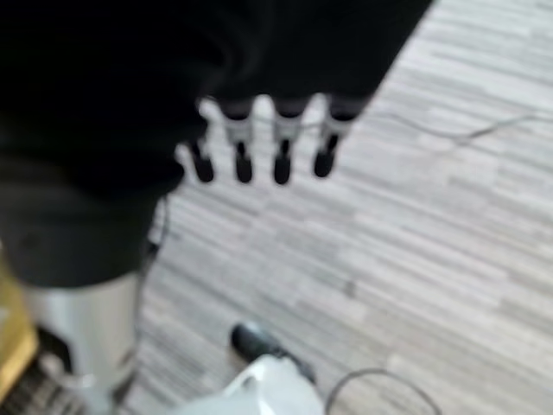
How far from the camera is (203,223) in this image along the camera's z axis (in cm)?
72.5

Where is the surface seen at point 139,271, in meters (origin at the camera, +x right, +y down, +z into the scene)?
(-0.039, 0.016, 0.085)

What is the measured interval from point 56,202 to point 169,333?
634 millimetres

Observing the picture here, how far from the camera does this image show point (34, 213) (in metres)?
0.06

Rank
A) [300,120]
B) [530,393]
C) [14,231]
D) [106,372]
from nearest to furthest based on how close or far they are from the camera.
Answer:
1. [14,231]
2. [106,372]
3. [300,120]
4. [530,393]

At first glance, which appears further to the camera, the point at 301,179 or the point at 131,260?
the point at 301,179

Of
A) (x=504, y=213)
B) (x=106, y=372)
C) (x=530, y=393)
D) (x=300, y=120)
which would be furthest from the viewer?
(x=504, y=213)

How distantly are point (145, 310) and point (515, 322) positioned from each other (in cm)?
79.1

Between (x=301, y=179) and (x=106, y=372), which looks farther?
(x=301, y=179)

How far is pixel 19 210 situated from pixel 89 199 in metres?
0.01

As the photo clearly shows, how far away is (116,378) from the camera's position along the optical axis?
10.0 centimetres

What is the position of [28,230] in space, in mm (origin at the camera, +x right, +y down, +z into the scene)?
(-54, 2, 63)

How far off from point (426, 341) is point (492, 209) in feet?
1.18

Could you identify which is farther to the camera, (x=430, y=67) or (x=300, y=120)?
(x=430, y=67)

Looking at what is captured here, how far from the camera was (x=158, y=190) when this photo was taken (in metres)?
0.07

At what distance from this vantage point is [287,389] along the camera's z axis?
0.951 ft

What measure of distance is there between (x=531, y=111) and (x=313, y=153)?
2.038ft

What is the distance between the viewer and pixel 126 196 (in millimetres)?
65

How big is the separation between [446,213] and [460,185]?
9.4 centimetres

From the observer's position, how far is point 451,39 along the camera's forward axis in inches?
35.84

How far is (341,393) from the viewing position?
0.53 m

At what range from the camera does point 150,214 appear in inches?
2.90

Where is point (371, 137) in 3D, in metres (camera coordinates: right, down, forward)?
(0.306, -0.234, 0.781)
